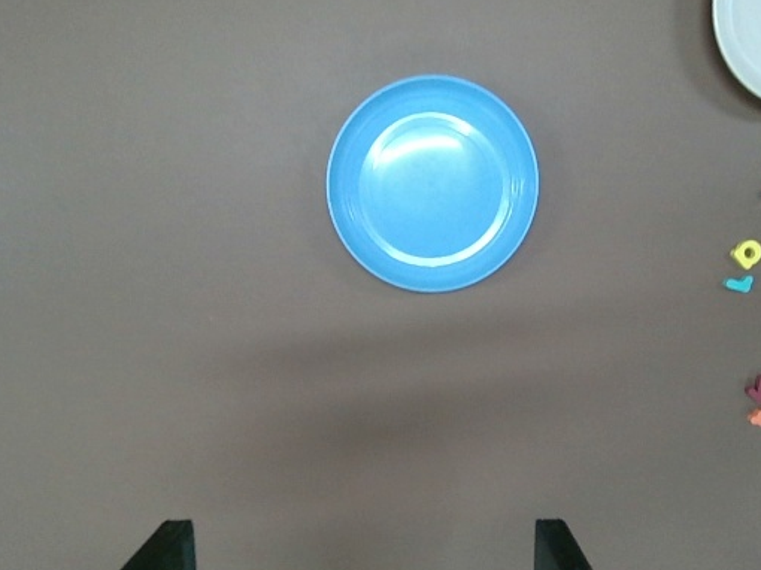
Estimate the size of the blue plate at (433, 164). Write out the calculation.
Real size: about 19.8 cm
Edge pixels: (432, 76), (432, 291)
Size in the image = 291 - 76 = 215 px
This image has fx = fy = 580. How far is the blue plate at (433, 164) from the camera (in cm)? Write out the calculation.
Depth = focal length * real size / size in the image = 580 * 19.8 / 215 = 53.4 cm
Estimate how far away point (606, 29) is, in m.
0.537
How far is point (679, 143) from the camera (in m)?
0.558
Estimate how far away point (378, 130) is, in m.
0.541
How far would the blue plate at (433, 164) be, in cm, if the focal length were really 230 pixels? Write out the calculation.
Depth = focal length * real size / size in the image = 230 * 19.8 / 215 = 21.2 cm
